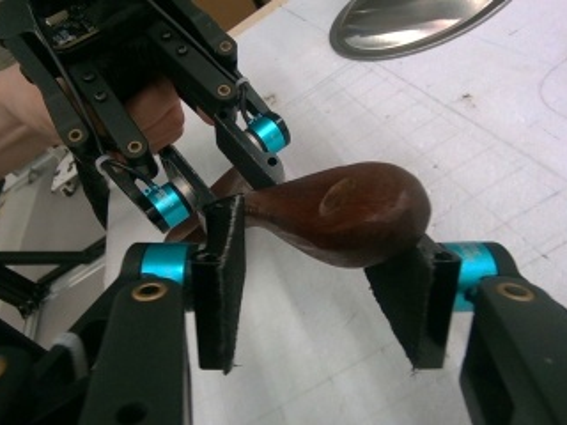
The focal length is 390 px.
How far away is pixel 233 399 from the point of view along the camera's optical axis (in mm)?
169

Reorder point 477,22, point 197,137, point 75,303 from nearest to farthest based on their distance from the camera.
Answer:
1. point 477,22
2. point 197,137
3. point 75,303

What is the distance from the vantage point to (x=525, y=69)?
21.1cm

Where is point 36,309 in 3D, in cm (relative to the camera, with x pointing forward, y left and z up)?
(145.9, 96.6, -37.8)

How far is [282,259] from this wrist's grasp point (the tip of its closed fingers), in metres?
0.095

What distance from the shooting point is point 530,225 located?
158 millimetres

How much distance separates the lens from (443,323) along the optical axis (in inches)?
3.16

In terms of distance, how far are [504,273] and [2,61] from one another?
2704 mm

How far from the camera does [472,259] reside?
0.082 m

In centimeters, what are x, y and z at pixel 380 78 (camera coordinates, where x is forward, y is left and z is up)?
(26.7, -6.6, 9.2)

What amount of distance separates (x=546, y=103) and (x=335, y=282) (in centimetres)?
13.5

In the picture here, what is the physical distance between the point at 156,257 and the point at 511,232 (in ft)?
0.467

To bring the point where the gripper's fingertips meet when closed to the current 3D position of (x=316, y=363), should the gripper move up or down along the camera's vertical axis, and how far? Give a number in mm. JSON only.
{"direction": "down", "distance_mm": 57}

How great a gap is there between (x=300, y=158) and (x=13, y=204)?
103.98 inches

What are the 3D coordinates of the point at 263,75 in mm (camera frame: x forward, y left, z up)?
(356, 19, 127)

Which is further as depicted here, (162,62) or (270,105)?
(270,105)

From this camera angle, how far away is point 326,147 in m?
0.247

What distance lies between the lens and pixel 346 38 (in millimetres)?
318

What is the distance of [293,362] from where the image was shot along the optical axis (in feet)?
0.547

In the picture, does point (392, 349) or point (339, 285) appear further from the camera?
point (339, 285)

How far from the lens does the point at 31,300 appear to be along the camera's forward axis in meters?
1.444

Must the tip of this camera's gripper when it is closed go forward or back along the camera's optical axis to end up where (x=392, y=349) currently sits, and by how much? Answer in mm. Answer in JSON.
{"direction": "forward", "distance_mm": 39}

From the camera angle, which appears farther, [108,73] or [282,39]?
[282,39]

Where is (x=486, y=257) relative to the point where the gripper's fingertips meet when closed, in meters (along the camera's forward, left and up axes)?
(-0.030, -0.039, -0.003)

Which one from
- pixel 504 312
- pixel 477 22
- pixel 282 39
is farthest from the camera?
pixel 282 39

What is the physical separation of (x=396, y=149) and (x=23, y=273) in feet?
5.785

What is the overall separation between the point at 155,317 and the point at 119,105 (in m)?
0.109
